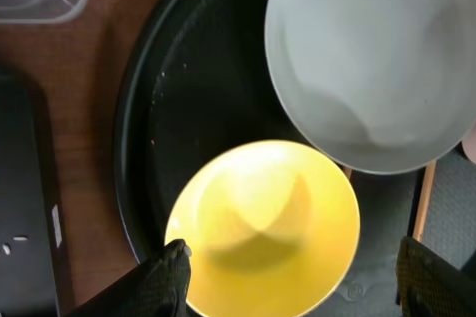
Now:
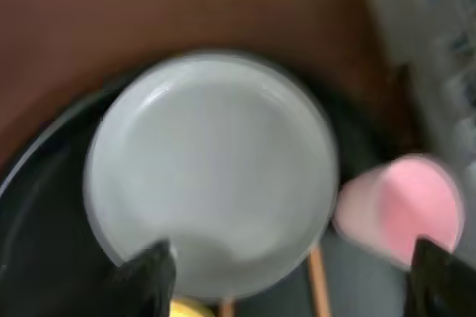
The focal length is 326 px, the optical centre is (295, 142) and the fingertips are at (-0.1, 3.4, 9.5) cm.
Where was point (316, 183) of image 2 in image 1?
[469, 92]
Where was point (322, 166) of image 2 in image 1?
out of view
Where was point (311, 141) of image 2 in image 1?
out of view
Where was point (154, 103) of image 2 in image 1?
out of view
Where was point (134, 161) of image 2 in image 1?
[301, 8]
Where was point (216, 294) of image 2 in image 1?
[341, 161]
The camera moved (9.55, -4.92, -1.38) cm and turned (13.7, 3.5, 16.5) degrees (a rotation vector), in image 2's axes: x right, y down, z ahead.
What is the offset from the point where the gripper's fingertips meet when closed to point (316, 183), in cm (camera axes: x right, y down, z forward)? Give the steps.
Match in image 1: (469, 92)
Lens distortion: small
Corrected for the turn = (469, 92) rotated by (-13.7, -3.5, -16.5) degrees = (431, 128)
Parallax in x = 431 - 316 = 115 px
Pixels from centre = 431 - 295 = 136 px
Depth = (focal length * move right - pixels from centre * move ahead) / parallax = (326 * 9.55 - 136 * (-1.38)) / 115 = (3113.3 - (-187.68)) / 115 = 3300.98 / 115 = 28.7 cm
Right of the camera = (x - centre x) * depth / focal length = (316 - 295) * 28.7 / 326 = 1.8 cm
Down from the camera = (y - centre y) * depth / focal length = (183 - 142) * 28.7 / 326 = 3.6 cm
From the fingertips = (right, down, depth) - fingertips = (1.8, 3.6, 28.7) - (-0.1, 3.4, 9.5) = (1.9, 0.2, 19.2) cm
Is that point where the fingertips would close? no
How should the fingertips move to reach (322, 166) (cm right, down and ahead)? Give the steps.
Match in image 1: out of view, so can't triangulate
Depth by eye ~ 28.5 cm
Right of the camera = (x - centre x) * depth / focal length = (322 - 295) * 28.5 / 326 = 2.4 cm
Down from the camera = (y - centre y) * depth / focal length = (166 - 142) * 28.5 / 326 = 2.1 cm
From the fingertips = (right, down, depth) - fingertips = (2.4, 2.1, 28.5) - (-0.1, 3.4, 9.5) = (2.5, -1.3, 19.0) cm
Is that point where the fingertips would close? no
